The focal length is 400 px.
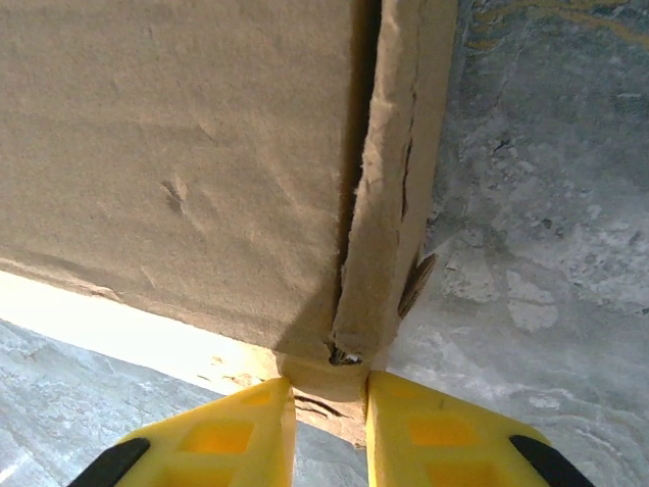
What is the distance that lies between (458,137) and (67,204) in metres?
0.105

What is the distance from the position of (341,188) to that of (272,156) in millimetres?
15

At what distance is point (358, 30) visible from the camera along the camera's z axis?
0.066 m

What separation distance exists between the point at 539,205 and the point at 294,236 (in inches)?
2.45

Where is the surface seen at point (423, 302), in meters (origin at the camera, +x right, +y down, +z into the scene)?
(0.029, 0.017, 0.115)

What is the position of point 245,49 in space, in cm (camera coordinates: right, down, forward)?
(-1.5, -3.6, 7.4)

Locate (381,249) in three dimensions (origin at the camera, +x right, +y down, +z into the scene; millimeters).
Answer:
(11, 1, 76)

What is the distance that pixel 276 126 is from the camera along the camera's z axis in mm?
76

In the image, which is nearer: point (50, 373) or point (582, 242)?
point (582, 242)

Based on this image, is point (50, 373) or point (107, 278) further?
point (50, 373)

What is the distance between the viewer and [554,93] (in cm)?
9.2

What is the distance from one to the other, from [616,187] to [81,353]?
0.213 m

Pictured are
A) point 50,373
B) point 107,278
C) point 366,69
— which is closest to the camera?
point 366,69

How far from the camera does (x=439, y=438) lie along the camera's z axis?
0.230 feet

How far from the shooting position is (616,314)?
97mm

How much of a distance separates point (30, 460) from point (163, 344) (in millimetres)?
183

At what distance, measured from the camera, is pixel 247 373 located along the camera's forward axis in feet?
0.348

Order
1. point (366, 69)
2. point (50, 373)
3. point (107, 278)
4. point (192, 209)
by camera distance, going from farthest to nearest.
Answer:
1. point (50, 373)
2. point (107, 278)
3. point (192, 209)
4. point (366, 69)

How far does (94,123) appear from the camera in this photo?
3.70 inches

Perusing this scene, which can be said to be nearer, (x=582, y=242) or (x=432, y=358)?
(x=582, y=242)

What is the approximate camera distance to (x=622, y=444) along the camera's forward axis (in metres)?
0.102

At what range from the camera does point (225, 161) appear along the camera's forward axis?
0.083 metres
